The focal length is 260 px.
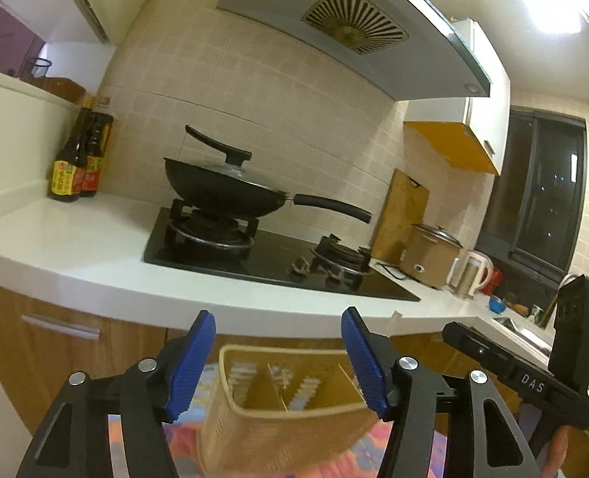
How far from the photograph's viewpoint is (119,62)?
55.2 centimetres

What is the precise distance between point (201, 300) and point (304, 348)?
218 millimetres

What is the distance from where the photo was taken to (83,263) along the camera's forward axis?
0.867ft

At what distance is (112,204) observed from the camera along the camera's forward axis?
1.871 feet

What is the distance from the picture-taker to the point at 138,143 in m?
0.687

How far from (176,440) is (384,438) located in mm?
299

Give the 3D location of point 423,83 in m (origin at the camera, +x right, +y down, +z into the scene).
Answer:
(0.523, -0.624, 0.790)

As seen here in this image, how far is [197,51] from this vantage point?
66.2 cm

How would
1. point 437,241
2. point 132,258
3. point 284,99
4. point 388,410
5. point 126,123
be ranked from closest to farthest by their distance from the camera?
point 388,410 < point 132,258 < point 126,123 < point 284,99 < point 437,241

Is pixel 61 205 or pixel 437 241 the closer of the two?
pixel 61 205

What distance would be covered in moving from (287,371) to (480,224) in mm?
1674

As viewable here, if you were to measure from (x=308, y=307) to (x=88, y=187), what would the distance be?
661 millimetres

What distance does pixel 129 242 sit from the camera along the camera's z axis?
396 millimetres

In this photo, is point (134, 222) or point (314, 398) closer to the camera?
point (314, 398)

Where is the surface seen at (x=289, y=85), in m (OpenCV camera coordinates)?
(-0.009, -0.577, 0.838)

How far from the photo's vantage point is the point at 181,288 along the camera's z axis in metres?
0.323

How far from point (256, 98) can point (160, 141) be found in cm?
36.7

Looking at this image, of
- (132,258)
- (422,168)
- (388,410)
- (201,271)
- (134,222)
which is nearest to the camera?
(388,410)

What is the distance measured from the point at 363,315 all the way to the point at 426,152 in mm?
1156

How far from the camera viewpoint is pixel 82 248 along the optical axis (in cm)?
29.9

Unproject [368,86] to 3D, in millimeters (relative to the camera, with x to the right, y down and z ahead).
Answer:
(337, -683, 965)

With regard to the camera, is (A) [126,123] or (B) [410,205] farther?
(B) [410,205]

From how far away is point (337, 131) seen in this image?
3.204 feet
